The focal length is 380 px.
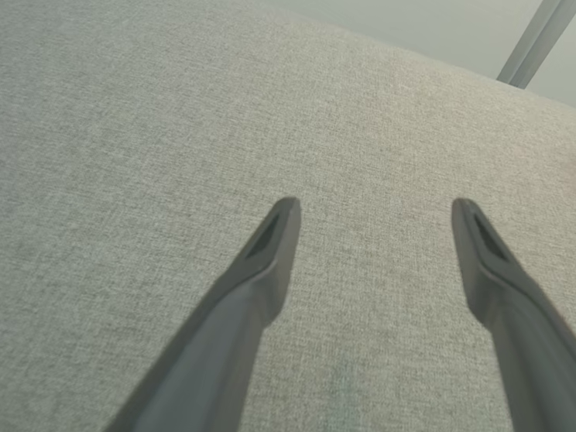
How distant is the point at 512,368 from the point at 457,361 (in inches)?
4.33

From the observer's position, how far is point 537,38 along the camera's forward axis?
590 millimetres

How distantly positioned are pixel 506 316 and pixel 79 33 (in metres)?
0.313

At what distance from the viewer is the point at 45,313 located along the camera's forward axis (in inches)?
6.18

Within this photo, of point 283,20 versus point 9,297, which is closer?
point 9,297

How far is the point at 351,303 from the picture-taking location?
0.565ft

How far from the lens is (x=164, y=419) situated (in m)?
0.059

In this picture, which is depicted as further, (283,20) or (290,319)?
(283,20)

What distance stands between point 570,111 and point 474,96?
146mm

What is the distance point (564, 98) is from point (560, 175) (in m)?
0.575

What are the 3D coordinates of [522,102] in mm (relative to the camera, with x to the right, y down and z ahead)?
(240, -117, 341)

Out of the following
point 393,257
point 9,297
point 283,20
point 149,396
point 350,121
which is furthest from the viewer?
point 283,20

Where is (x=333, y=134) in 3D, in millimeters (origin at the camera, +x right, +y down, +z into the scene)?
(30, -53, 240)

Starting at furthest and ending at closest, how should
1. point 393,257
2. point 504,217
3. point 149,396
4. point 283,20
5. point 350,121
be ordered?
point 283,20, point 350,121, point 504,217, point 393,257, point 149,396

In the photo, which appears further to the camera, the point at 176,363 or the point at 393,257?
the point at 393,257

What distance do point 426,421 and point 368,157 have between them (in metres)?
0.147

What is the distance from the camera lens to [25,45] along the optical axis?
26.0 centimetres

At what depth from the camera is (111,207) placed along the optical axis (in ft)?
0.612

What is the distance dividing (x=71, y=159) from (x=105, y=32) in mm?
131

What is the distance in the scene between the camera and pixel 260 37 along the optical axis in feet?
1.026

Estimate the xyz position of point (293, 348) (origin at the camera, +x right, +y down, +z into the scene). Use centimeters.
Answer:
(0.3, 5.3, 15.9)

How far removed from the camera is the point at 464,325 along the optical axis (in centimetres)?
17.1

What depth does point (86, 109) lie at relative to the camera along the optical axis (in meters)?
0.225
